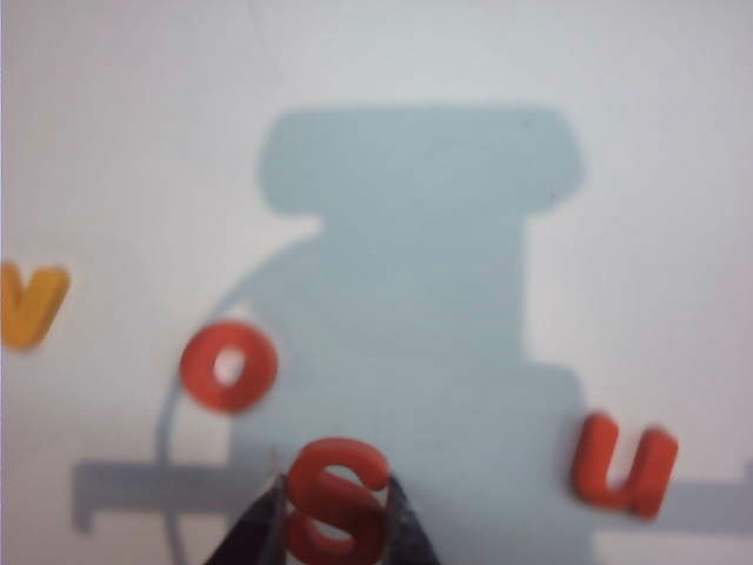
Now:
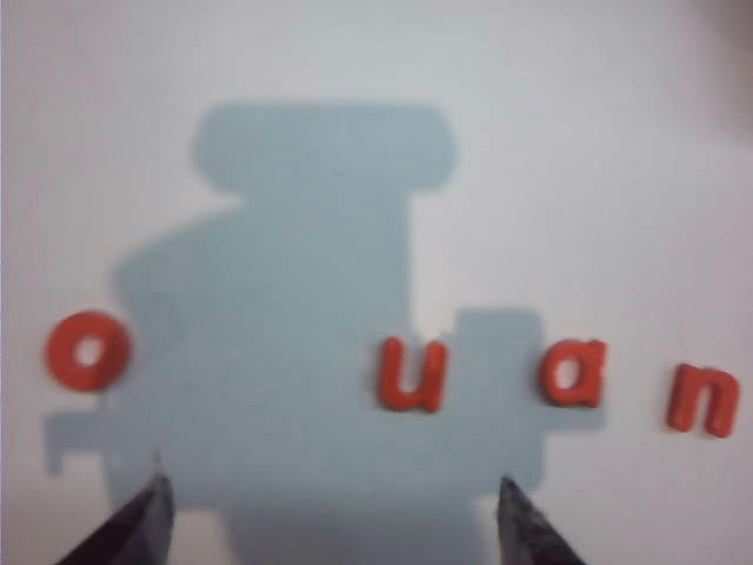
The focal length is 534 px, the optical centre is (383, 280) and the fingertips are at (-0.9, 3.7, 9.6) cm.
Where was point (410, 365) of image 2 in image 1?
[621, 453]
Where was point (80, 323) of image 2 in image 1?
[223, 331]
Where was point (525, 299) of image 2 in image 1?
out of view
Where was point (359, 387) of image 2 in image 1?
[549, 469]
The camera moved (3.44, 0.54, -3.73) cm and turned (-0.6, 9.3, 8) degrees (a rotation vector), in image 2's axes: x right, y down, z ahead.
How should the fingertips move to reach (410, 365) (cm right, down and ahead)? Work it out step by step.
Match in image 1: (621, 453)
Lens distortion: small
Without the rotation = (621, 453) rotated by (0.6, -9.3, -8) degrees = (543, 410)
Disparity in x = 543 − 410 = 133 px
Pixels from centre = 543 − 383 = 160 px
Depth = (focal length × move right − pixels from centre × move ahead) / disparity = (534 × 3.44 − 160 × (-3.73)) / 133 = (1836.96 − (-596.8)) / 133 = 2433.76 / 133 = 18.3 cm
Right of the camera = (x − centre x) × depth / focal length = (410 − 383) × 18.3 / 534 = 0.9 cm
Down from the camera = (y − centre y) × depth / focal length = (365 − 280) × 18.3 / 534 = 2.9 cm
From the fingertips = (right, down, depth) − fingertips = (0.9, 2.9, 18.3) − (-0.9, 3.7, 9.6) = (1.8, -0.8, 8.7) cm
Between the fingers? no
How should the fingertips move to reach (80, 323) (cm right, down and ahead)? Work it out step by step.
Match in image 1: (223, 331)
Lens distortion: small
Without the rotation = (223, 331) rotated by (0.6, -9.3, -8) degrees = (132, 358)
Disparity in x = 132 − 80 = 52 px
Pixels from centre = 132 − 383 = -251 px
Depth = (focal length × move right − pixels from centre × move ahead) / disparity = (534 × 3.44 − (-251) × (-3.73)) / 52 = (1836.96 − 936.23) / 52 = 900.73 / 52 = 17.3 cm
Right of the camera = (x − centre x) × depth / focal length = (80 − 383) × 17.3 / 534 = -9.8 cm
Down from the camera = (y − centre y) × depth / focal length = (323 − 280) × 17.3 / 534 = 1.4 cm
From the fingertips = (right, down, depth) − fingertips = (-9.8, 1.4, 17.3) − (-0.9, 3.7, 9.6) = (-8.9, -2.3, 7.7) cm
Between the fingers? no
